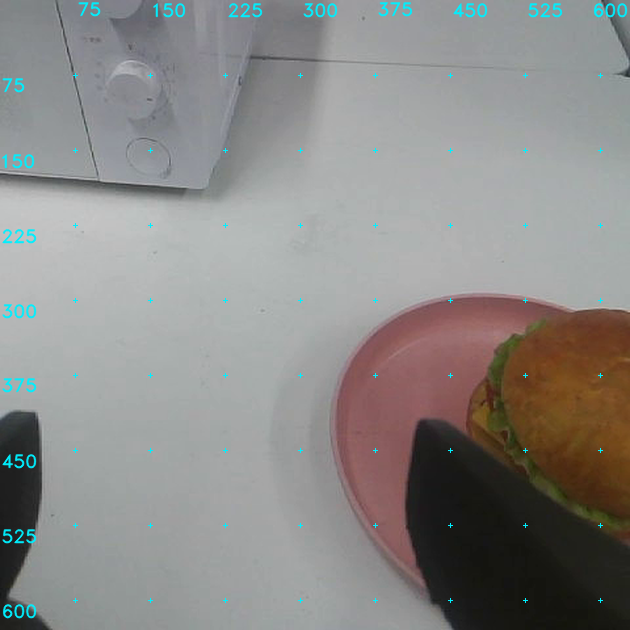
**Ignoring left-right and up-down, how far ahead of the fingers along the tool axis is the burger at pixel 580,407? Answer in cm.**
The along-axis distance from the fingertips to the burger at pixel 580,407 works out to 14.6 centimetres.

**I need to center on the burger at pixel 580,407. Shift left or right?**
From the hand's current position, the burger at pixel 580,407 is to the right.

